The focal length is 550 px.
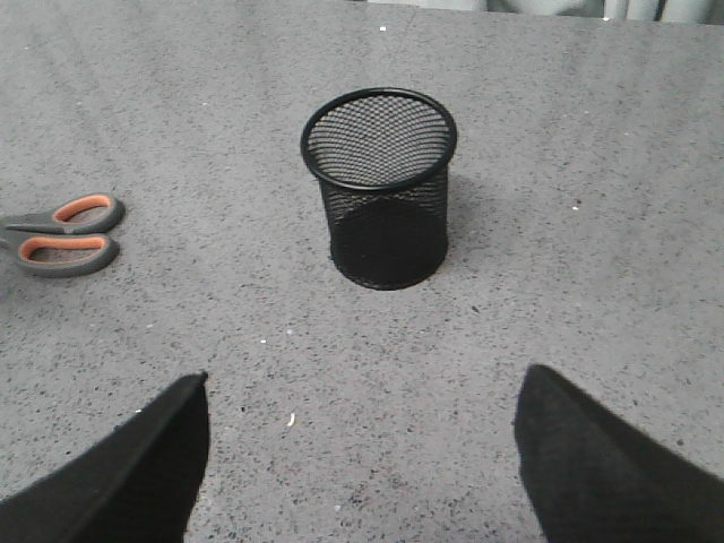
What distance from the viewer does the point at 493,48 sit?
527 mm

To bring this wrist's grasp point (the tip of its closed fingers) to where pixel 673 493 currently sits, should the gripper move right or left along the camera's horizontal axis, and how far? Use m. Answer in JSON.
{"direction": "right", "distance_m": 0.037}

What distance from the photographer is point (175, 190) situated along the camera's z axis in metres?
0.442

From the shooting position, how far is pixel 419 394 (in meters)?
0.314

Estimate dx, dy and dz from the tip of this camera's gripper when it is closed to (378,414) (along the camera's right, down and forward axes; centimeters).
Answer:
(0.6, 5.4, 19.1)

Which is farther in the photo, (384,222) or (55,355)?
(55,355)

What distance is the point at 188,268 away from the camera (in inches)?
15.31

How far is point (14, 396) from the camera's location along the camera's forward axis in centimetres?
33.6

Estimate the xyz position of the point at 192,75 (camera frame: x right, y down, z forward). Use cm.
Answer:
(-17.0, -18.0, 54.5)

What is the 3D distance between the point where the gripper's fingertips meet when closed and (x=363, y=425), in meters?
0.197

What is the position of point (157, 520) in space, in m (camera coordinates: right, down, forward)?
(-0.033, 0.041, 0.088)

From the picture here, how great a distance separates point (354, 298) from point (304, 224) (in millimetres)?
78

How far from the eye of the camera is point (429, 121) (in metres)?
0.335

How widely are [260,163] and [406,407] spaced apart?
0.242m

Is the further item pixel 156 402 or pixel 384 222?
pixel 384 222

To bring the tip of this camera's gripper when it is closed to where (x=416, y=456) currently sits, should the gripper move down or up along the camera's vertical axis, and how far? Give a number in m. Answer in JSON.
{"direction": "down", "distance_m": 0.071}

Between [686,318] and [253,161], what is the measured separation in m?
0.329

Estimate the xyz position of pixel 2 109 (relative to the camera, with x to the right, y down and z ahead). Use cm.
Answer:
(-35.0, -14.5, 53.8)

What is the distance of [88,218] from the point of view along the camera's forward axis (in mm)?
431

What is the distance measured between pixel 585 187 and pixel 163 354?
31.1cm

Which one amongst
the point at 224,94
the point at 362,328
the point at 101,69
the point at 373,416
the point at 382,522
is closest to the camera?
the point at 382,522

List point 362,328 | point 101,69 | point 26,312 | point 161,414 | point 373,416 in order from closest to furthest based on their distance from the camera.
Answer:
point 161,414 → point 373,416 → point 362,328 → point 26,312 → point 101,69

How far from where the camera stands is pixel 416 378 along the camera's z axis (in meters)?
0.320

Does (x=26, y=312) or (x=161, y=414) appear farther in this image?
(x=26, y=312)

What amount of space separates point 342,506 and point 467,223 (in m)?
0.205

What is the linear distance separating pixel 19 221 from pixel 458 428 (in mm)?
356

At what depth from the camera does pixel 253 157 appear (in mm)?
458
